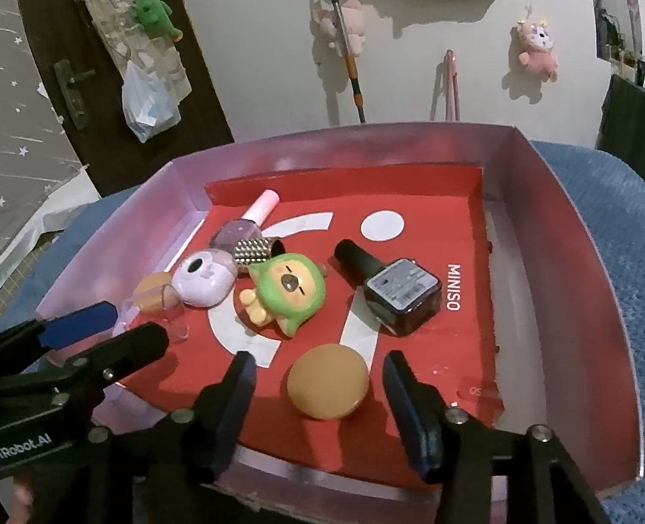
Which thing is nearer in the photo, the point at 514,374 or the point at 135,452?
the point at 135,452

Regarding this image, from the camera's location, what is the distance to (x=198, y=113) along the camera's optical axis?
1168 mm

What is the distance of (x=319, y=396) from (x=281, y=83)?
1383mm

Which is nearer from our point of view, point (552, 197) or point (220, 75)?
point (552, 197)

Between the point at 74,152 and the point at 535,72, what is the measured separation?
5.101ft

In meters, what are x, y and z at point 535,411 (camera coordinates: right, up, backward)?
(0.101, -0.068, -0.104)

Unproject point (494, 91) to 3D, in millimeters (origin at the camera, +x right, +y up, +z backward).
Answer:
(701, 710, -953)

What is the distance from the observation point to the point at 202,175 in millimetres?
277

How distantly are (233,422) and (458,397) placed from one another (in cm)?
10.1

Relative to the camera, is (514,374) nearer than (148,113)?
Yes

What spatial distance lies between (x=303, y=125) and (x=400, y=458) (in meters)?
1.424

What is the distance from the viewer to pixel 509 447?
6.1 centimetres

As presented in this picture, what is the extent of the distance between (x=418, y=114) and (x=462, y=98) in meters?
0.210

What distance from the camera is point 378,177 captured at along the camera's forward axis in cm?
23.3

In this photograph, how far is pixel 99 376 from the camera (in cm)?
9.0

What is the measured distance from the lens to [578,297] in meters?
0.094

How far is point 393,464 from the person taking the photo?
0.107m

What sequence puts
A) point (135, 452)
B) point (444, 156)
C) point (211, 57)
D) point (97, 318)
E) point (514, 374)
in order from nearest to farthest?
point (135, 452) < point (514, 374) < point (97, 318) < point (444, 156) < point (211, 57)

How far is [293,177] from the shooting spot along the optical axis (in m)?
0.254

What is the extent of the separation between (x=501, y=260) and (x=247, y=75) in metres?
1.405

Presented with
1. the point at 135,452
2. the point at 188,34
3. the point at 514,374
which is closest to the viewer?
the point at 135,452

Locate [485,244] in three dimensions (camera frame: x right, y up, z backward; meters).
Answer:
(0.108, 0.013, -0.182)

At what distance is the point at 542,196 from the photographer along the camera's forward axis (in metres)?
0.137
